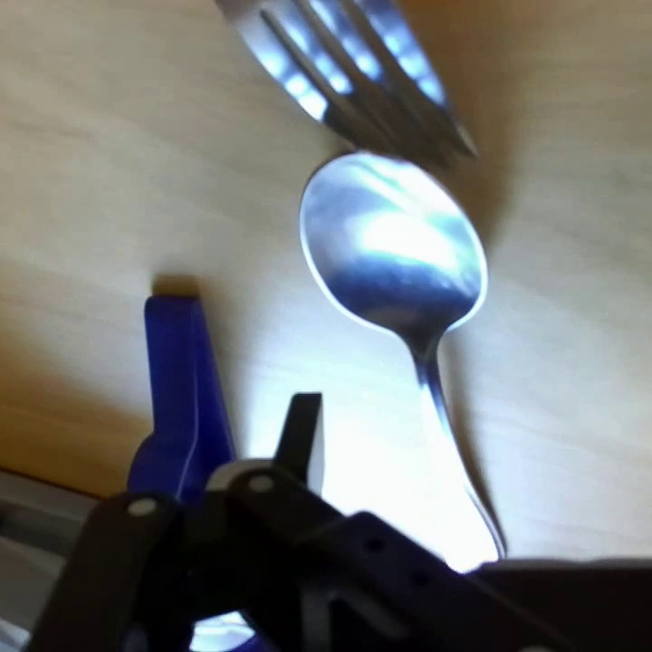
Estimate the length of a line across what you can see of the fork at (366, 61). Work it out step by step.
Actual size: about 2.5 cm
Opposite edges: (304, 109), (409, 30)
Size in pixels = sqrt((409 - 304)^2 + (109 - 30)^2) = 131 px
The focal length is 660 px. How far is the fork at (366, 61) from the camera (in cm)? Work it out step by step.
Depth = focal length * actual size / size in pixels = 660 * 2.5 / 131 = 12.6 cm
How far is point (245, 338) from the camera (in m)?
0.199
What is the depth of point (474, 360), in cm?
19.1
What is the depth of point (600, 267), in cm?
16.4
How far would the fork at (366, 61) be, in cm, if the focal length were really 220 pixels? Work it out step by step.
Depth = focal length * actual size / size in pixels = 220 * 2.5 / 131 = 4.2 cm
